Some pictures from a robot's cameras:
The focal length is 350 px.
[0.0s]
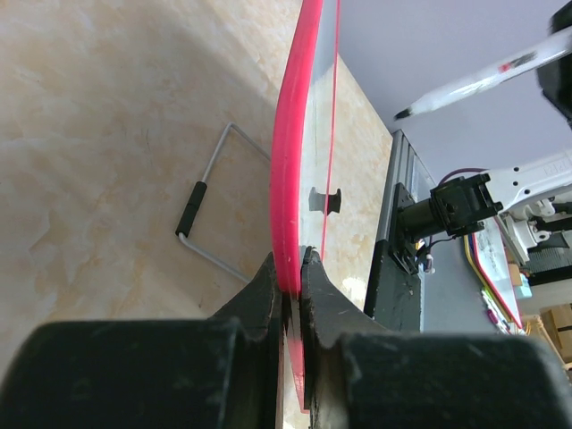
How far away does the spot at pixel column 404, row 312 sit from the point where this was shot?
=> ~19.8in
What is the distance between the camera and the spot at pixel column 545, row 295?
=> ~110.4in
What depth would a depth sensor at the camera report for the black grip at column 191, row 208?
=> ~11.1in
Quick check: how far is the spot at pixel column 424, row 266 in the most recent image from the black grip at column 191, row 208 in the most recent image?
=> ~18.9in
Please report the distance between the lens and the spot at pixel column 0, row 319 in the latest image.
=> ~6.9in
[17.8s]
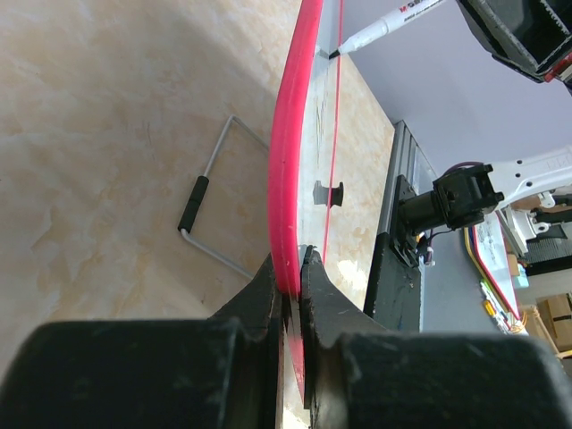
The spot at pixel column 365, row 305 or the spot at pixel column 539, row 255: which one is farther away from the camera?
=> The spot at pixel column 539, row 255
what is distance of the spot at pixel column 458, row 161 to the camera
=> ~32.8in
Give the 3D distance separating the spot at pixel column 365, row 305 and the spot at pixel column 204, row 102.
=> ~12.1in
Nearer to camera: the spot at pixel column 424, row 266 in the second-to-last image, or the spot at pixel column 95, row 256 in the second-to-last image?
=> The spot at pixel column 95, row 256 in the second-to-last image
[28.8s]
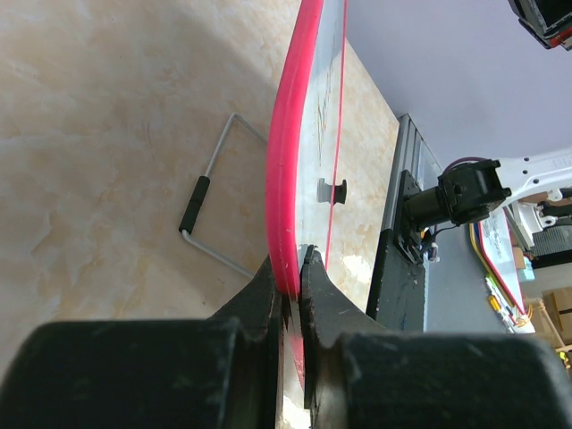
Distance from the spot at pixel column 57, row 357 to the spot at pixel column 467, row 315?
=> ~30.7in
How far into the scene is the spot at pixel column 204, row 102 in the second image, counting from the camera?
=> ~12.9in
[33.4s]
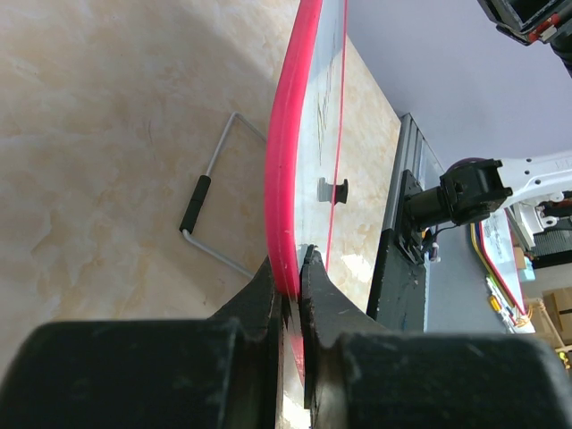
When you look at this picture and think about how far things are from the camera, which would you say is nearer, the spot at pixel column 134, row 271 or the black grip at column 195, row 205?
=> The spot at pixel column 134, row 271
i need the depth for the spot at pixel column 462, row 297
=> ~27.5in
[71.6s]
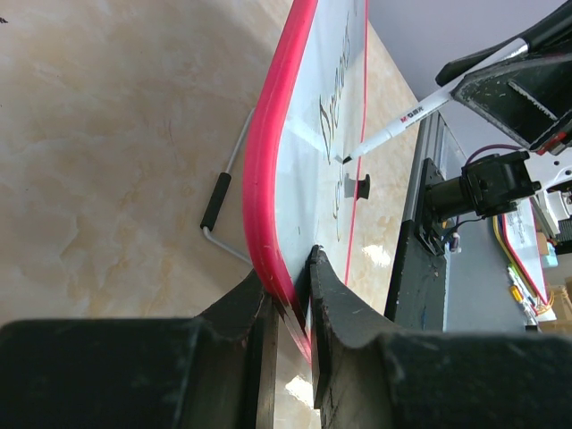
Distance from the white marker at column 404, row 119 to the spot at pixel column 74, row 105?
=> ~8.2in
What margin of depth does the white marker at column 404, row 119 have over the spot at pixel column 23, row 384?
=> ~7.5in
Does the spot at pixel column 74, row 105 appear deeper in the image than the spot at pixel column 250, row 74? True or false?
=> False
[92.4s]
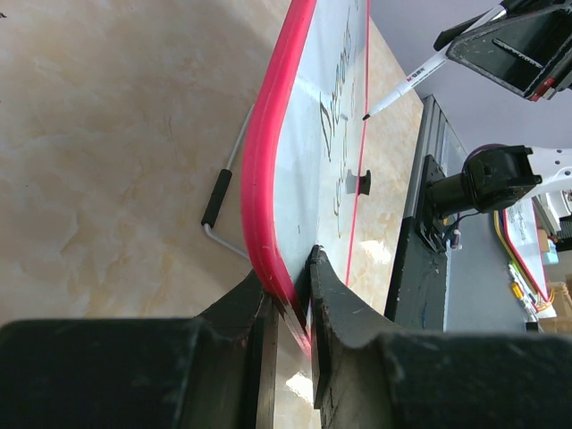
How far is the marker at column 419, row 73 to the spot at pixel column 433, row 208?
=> ~13.4in
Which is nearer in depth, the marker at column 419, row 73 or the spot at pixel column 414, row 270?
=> The marker at column 419, row 73
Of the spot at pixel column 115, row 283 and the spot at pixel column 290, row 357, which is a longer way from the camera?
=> The spot at pixel column 290, row 357
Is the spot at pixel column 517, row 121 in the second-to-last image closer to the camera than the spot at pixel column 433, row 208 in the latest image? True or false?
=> True
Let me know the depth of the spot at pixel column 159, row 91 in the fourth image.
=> ~11.1in
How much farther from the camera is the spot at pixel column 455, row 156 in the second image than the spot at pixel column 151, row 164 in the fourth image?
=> 22.5in
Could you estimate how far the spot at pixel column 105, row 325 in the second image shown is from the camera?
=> ~1.4in
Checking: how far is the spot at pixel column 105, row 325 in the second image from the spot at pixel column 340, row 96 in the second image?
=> ~23.4in
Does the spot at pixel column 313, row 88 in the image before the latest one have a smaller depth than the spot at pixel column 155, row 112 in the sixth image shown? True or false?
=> True
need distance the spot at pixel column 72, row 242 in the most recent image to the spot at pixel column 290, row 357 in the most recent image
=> ~7.4in
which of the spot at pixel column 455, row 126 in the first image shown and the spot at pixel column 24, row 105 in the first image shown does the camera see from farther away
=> The spot at pixel column 455, row 126 in the first image shown
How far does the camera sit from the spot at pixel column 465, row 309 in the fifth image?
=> ~23.2in
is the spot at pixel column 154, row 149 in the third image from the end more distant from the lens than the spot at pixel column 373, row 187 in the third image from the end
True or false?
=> False
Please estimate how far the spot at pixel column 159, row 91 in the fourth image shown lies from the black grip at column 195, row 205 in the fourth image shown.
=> ~3.9in
